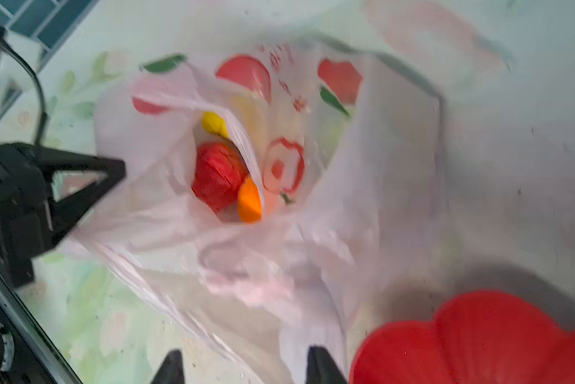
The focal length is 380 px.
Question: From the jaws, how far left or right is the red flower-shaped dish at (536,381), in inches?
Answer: right by 9.3

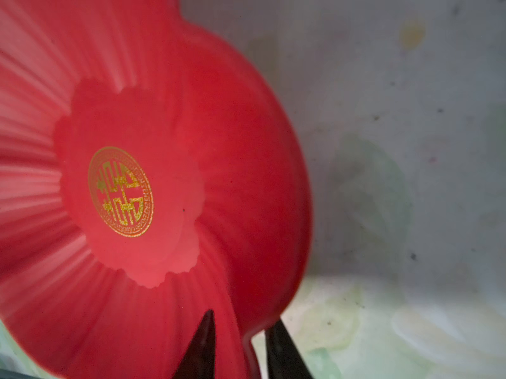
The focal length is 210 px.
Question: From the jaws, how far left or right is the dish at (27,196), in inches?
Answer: left by 6.3

